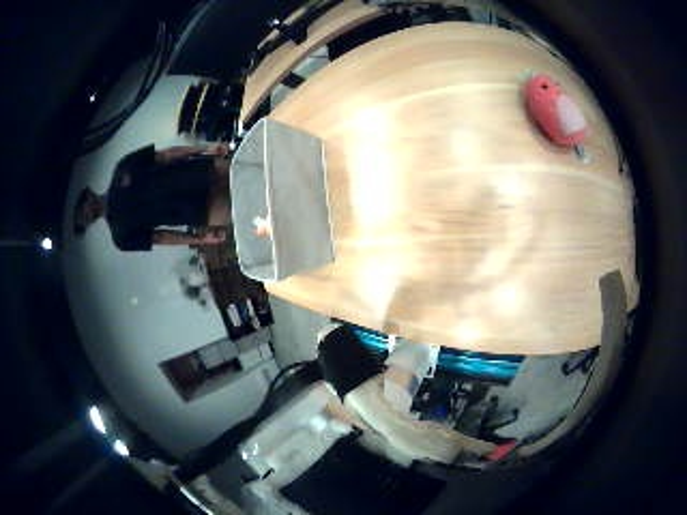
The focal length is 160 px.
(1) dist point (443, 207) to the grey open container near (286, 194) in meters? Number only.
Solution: 0.277
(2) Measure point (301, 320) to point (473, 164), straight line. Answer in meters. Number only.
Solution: 2.183
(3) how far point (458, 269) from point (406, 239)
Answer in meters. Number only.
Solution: 0.105
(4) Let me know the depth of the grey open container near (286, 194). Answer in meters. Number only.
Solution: 0.281
